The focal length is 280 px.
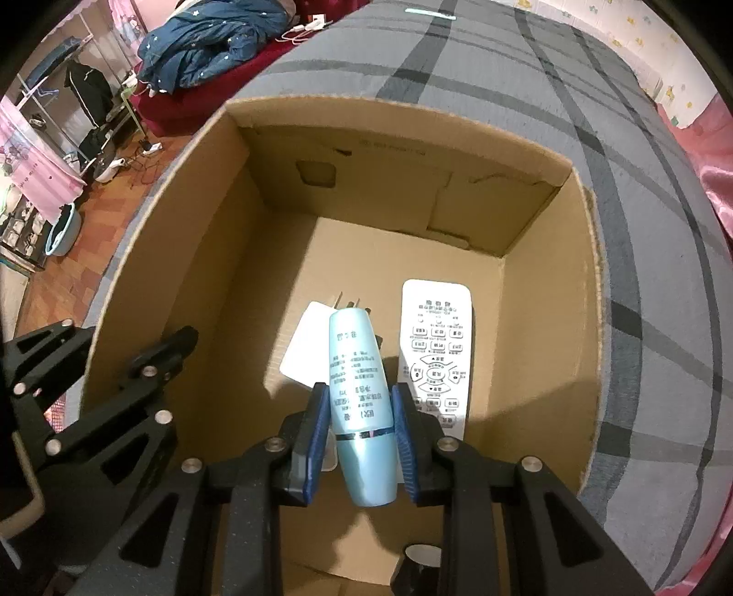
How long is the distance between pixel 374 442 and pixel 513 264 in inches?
6.75

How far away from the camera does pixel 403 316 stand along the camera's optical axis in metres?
0.178

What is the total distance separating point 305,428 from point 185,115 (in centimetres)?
161.5

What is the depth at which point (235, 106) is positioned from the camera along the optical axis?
0.414 ft

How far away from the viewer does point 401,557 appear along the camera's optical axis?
0.142 m

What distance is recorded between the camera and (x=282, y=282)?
212mm

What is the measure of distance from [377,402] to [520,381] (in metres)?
0.096

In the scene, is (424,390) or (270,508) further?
(424,390)

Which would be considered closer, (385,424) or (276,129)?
(385,424)

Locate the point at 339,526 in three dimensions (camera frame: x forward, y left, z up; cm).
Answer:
(16.2, 1.6, -14.9)

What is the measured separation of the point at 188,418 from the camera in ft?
0.568

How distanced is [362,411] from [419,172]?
0.144 meters

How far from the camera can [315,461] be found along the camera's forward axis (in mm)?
75

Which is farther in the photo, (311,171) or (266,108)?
(311,171)

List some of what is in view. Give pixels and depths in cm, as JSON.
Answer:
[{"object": "white charger", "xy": [302, 348], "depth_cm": 17.3}, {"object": "pale blue bottle", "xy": [361, 404], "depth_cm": 10.5}, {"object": "white remote control", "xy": [435, 353], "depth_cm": 17.2}, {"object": "open cardboard box", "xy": [192, 256], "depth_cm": 14.1}]

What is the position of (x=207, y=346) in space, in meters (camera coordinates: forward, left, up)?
(0.188, 0.116, -0.021)

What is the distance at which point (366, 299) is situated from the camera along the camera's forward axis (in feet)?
0.681

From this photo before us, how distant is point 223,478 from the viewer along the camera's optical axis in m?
0.063
